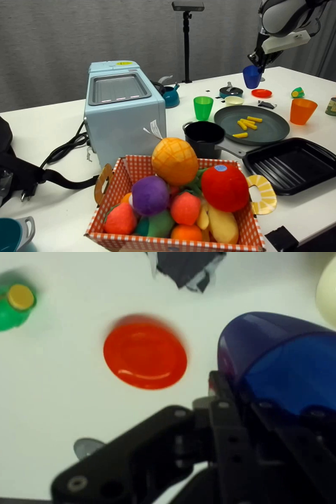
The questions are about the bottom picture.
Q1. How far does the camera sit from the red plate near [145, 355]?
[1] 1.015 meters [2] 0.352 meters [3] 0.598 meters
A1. 2

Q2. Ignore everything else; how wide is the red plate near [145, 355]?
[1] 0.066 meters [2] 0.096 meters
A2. 2

